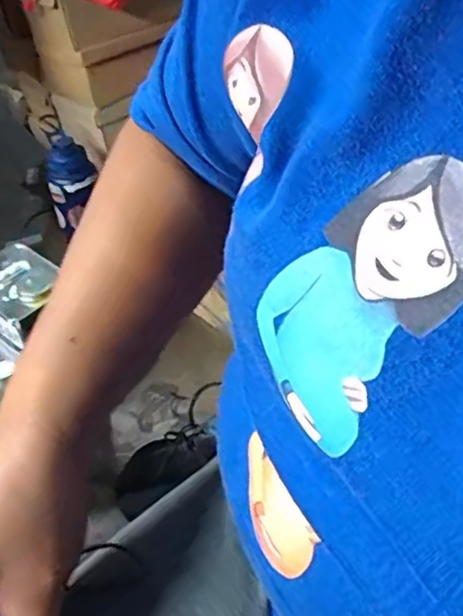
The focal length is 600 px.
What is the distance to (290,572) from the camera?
0.698 feet

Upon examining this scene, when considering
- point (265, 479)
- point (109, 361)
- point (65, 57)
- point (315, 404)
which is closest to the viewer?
point (315, 404)

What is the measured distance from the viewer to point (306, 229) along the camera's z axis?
0.588 ft

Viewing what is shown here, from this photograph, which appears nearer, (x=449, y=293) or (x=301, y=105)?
(x=449, y=293)

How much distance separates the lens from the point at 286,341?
0.602 feet

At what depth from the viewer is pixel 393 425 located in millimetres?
159

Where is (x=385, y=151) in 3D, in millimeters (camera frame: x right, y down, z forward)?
(44, -45, 170)

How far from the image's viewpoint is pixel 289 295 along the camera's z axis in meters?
0.18

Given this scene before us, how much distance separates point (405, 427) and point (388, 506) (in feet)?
0.07

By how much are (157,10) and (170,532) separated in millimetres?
949

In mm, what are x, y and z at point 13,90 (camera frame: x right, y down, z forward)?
(-511, -512, 1372)

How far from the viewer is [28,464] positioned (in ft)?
0.86

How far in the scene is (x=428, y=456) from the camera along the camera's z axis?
0.503 feet

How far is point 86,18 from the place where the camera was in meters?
0.95

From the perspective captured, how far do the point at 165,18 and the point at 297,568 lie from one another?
3.414ft

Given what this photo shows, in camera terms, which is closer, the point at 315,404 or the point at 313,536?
the point at 315,404

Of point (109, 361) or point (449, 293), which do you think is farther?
point (109, 361)

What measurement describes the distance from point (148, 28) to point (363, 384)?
3.357 ft

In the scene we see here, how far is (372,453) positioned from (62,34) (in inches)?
41.37

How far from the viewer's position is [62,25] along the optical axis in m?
1.00

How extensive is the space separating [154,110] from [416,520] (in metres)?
0.24

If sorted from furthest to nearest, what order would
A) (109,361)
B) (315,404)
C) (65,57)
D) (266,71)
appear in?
(65,57), (109,361), (266,71), (315,404)

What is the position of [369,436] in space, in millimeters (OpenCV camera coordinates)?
(36, 34, 164)
